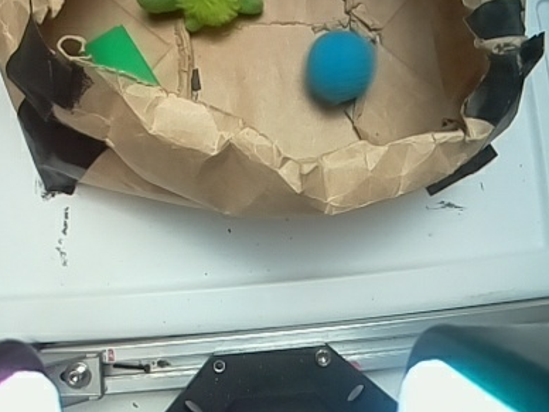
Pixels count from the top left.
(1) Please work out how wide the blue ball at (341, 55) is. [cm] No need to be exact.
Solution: My estimate is 4 cm.
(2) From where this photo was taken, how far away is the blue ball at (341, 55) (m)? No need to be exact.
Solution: It's 0.27 m away.
